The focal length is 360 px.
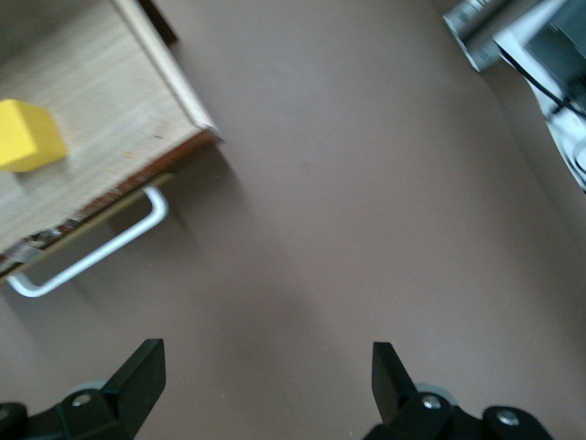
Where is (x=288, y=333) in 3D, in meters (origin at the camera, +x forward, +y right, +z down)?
(0.489, -0.009, 0.154)

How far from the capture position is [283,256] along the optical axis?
482 mm

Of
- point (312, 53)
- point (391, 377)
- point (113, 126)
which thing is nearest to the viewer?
point (391, 377)

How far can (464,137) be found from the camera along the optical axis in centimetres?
47.7

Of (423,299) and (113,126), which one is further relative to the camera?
(423,299)

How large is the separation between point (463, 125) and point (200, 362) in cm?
48.4

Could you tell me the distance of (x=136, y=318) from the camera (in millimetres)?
485

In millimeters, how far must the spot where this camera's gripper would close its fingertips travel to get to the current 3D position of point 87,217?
235

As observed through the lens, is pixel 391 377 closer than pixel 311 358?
Yes

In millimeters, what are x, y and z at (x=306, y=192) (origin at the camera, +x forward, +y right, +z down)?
(478, 15, -38)

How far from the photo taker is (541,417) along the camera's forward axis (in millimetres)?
501

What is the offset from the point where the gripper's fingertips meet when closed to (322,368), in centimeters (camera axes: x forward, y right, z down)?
(32.8, 4.9, 14.4)

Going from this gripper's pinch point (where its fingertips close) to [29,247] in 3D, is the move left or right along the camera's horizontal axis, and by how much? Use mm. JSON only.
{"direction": "left", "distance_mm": 219}

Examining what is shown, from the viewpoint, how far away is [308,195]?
47.8 cm

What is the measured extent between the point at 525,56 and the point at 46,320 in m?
0.744

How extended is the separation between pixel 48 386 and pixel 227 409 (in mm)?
252

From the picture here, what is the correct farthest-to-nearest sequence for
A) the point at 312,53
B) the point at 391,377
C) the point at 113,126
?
the point at 312,53 → the point at 113,126 → the point at 391,377

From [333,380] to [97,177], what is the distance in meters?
0.394

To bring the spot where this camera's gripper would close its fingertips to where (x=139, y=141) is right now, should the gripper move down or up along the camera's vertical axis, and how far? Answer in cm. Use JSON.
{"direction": "up", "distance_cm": 14.0}

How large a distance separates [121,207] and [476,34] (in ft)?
1.527

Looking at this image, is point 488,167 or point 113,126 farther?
point 488,167

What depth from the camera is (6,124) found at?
0.990 feet

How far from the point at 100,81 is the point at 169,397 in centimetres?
41.1

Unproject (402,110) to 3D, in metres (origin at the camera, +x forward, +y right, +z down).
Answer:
(0.474, 0.144, -0.149)

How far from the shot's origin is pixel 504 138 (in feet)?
1.567

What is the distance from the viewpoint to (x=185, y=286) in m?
0.483

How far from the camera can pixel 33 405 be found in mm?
490
